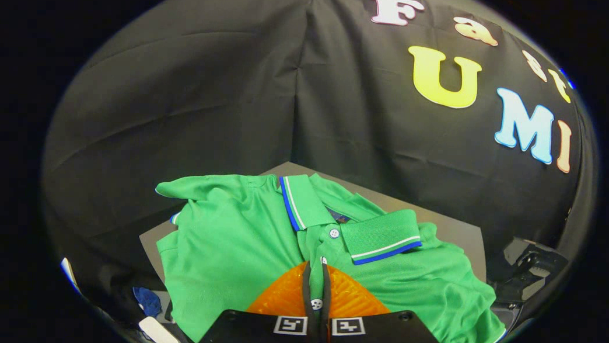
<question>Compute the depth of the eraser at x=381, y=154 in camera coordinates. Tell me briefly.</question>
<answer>This image doesn't seem to have an eraser in it.</answer>
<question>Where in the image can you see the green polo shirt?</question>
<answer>x=235, y=247</answer>
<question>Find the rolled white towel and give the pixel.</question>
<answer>The camera can't see the rolled white towel from here.</answer>
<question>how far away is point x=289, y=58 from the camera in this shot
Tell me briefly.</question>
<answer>Approximately 27.0 in.</answer>
